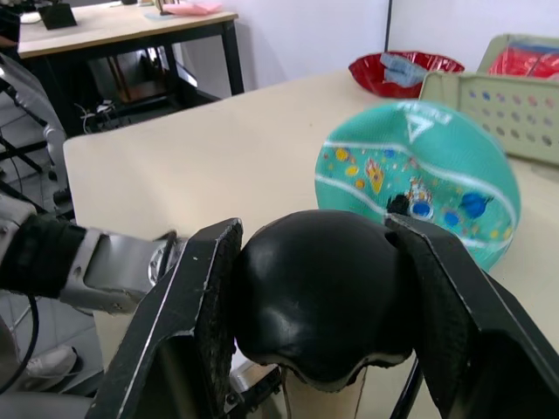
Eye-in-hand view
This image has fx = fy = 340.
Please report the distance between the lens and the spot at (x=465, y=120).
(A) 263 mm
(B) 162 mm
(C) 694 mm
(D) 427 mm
A
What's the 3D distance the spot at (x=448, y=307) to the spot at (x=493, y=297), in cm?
0.8 cm
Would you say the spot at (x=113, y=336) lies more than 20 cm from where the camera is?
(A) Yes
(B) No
A
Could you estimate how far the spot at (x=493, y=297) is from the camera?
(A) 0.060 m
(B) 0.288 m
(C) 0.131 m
A
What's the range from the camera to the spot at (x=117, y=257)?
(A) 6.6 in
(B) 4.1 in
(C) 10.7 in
C
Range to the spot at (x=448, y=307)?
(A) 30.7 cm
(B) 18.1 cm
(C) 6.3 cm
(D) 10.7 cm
C
